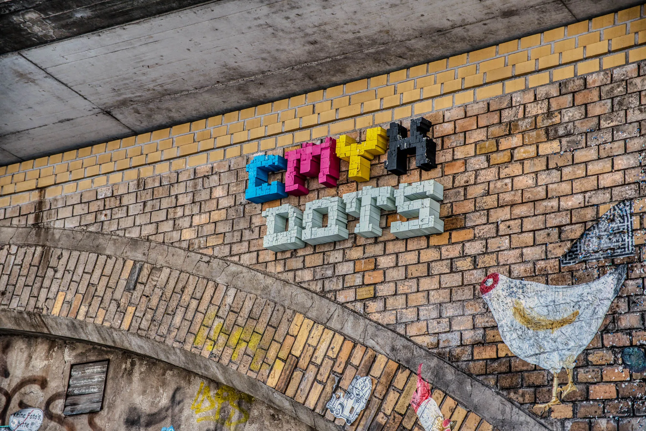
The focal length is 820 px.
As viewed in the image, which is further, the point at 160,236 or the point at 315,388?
the point at 160,236

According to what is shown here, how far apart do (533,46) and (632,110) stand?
898 mm

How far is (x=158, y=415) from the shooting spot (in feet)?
24.2

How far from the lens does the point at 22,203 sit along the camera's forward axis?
329 inches

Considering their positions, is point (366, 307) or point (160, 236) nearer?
point (366, 307)

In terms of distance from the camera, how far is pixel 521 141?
592 cm

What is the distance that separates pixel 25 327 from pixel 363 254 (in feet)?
12.2

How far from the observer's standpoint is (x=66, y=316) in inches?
299

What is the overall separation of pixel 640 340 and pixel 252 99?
12.5 feet

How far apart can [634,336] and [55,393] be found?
18.0 ft

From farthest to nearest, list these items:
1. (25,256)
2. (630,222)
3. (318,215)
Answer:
1. (25,256)
2. (318,215)
3. (630,222)

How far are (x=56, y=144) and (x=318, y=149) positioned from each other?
9.81 ft

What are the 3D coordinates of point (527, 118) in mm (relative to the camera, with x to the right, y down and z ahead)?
(1487, -709, 5949)

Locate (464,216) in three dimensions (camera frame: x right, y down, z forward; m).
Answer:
(1.04, 0.01, 5.99)

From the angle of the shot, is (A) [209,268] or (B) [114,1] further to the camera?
(A) [209,268]

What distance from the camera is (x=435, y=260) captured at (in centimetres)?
601

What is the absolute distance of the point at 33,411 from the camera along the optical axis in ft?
26.2

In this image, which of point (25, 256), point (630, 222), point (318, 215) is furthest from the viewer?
point (25, 256)

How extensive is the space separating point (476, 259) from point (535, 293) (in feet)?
1.64

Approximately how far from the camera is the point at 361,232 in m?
6.26

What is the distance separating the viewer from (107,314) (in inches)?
291

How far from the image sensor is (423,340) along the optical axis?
588 centimetres

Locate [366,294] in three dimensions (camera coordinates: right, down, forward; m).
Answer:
(0.33, 0.60, 6.24)
